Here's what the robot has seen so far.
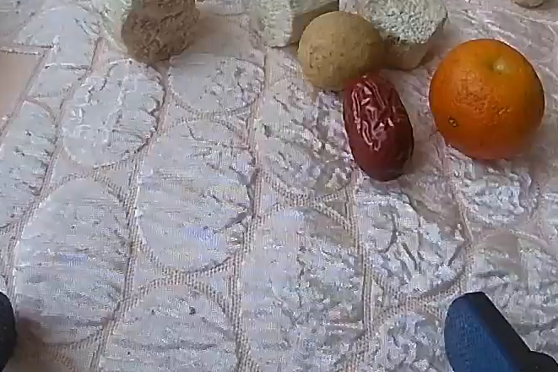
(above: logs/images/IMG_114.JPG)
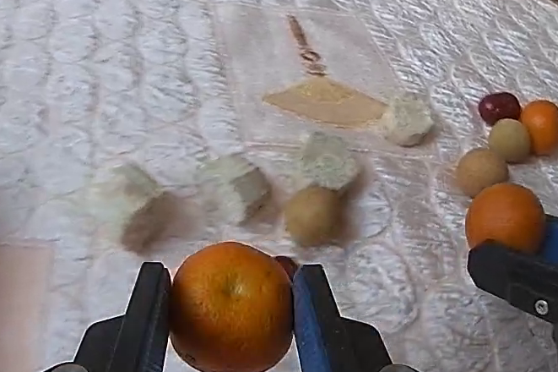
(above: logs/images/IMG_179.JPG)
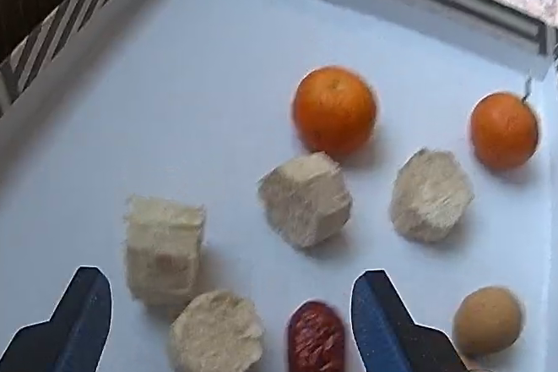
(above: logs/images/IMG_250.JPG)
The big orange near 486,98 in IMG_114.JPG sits 12.3 centimetres from the camera.
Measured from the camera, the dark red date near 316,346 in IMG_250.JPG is 14.2 centimetres away.
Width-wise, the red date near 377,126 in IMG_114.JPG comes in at 1.7 centimetres.
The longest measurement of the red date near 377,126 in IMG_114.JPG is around 2.8 centimetres.
